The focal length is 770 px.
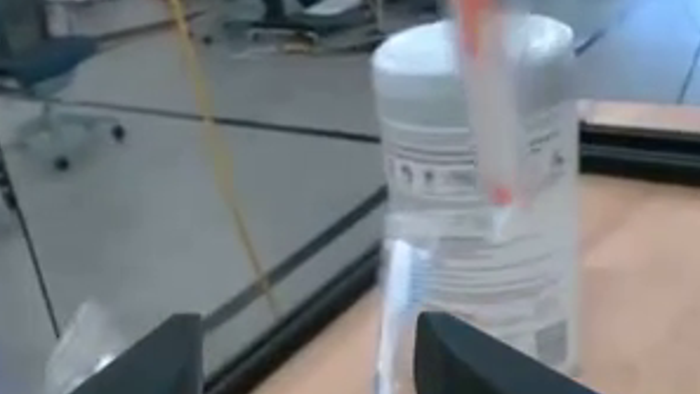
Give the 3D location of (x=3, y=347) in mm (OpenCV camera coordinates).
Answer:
(-1029, 450, 2141)

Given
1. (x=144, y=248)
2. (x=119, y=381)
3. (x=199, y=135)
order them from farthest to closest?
(x=199, y=135) > (x=144, y=248) > (x=119, y=381)

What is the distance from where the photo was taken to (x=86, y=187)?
3175mm

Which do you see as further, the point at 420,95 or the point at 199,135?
the point at 199,135

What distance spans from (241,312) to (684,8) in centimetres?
301.2

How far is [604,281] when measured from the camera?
0.579m

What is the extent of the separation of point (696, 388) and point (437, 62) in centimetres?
24.4

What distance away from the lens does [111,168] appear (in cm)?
332.8

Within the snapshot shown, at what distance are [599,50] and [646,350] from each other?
3.387m

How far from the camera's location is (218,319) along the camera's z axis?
2.142 m

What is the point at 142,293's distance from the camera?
2314 millimetres

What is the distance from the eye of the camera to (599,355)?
50.6 centimetres

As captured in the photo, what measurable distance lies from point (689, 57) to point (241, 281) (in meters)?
2.216

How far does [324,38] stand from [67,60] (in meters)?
1.714

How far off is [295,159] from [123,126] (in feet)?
3.901

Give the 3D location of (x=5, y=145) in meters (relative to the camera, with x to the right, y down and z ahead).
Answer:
(-1.752, -0.266, 3.683)

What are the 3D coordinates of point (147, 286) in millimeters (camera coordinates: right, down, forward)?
(-644, 284, 2355)

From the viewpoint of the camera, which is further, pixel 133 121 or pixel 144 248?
pixel 133 121

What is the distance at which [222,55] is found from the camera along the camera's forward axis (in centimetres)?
479.7

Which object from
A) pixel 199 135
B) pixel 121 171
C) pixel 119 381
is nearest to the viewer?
pixel 119 381

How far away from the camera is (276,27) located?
474.4cm

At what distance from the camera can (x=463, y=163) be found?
402 mm

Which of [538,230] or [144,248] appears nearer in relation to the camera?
[538,230]
